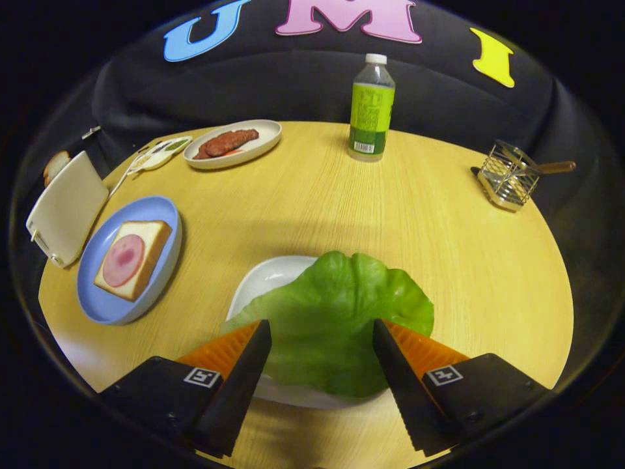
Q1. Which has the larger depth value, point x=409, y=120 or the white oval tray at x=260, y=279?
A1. Point x=409, y=120

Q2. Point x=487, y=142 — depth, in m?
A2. About 0.434 meters

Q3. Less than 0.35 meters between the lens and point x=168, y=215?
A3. Yes

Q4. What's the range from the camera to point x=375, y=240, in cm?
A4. About 22.4 centimeters

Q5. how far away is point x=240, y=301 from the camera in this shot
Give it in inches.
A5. About 6.8 inches

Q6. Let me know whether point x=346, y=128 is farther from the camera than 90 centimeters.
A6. No

